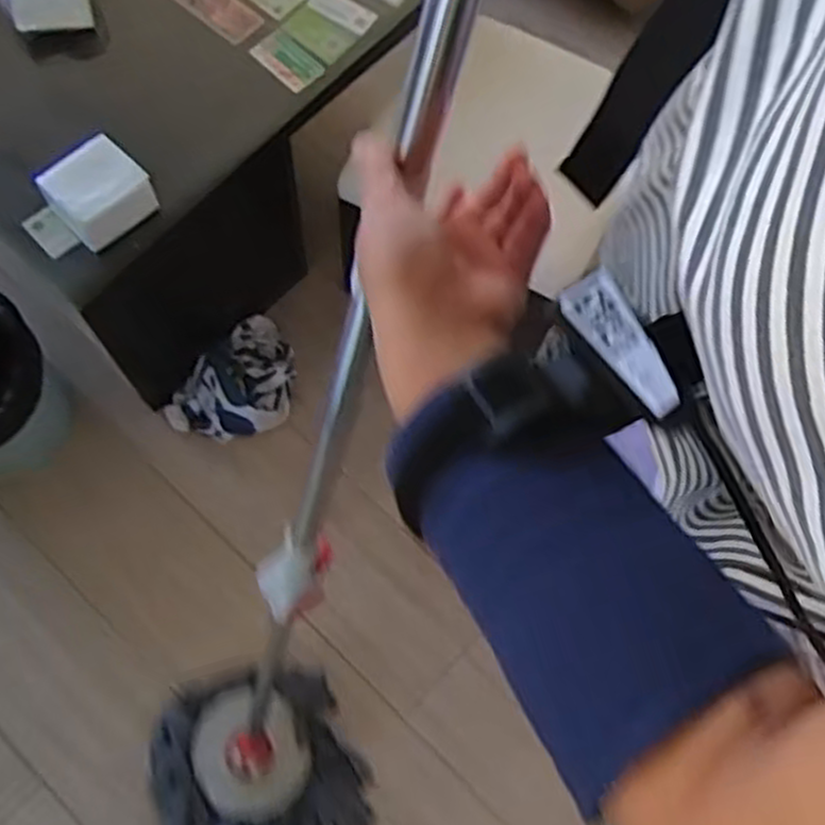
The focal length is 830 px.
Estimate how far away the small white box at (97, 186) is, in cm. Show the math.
Edge pixels: (61, 221), (140, 165)
Real span ≈ 11.1 cm
Apparent span = √((140 − 61)² + (221 − 165)²) = 97 px
Distance = focal length × real span ÷ apparent span = 830 × 11.1 ÷ 97 = 95.0 cm
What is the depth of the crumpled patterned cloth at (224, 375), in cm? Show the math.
Edge pixels: (173, 429), (282, 335)
Real span ≈ 22.9 cm
Apparent span = √((282 − 173)² + (429 − 335)²) = 144 px
Distance = focal length × real span ÷ apparent span = 830 × 22.9 ÷ 144 = 132.0 cm
